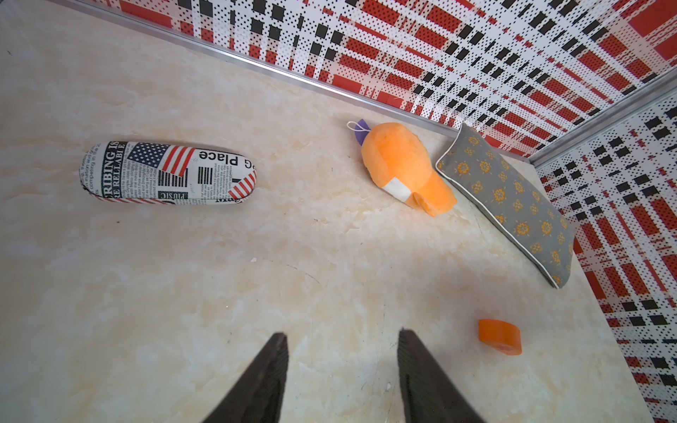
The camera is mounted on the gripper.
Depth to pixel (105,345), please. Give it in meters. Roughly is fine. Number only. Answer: 0.21
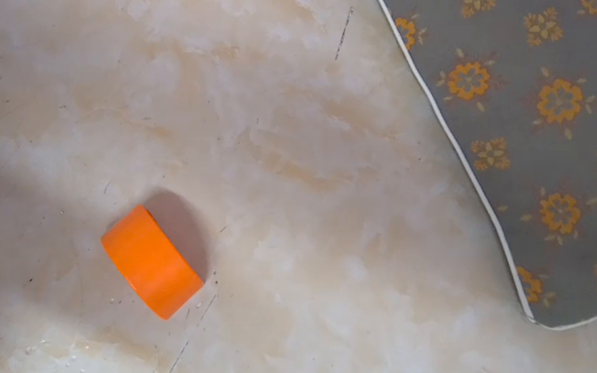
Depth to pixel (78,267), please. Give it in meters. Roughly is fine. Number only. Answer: 0.28
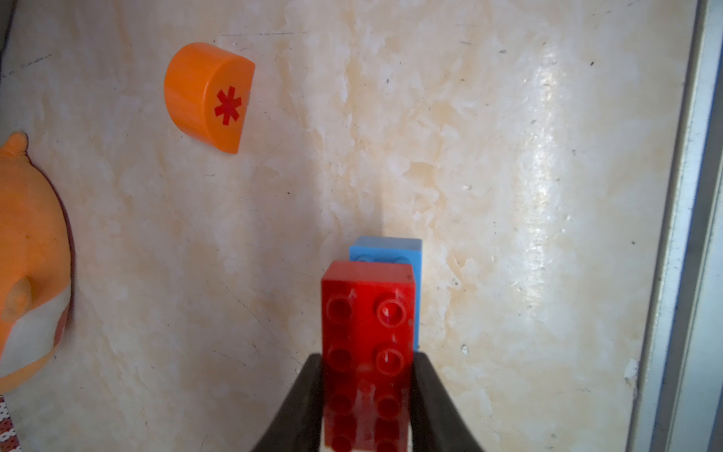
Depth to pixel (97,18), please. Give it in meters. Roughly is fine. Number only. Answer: 0.21
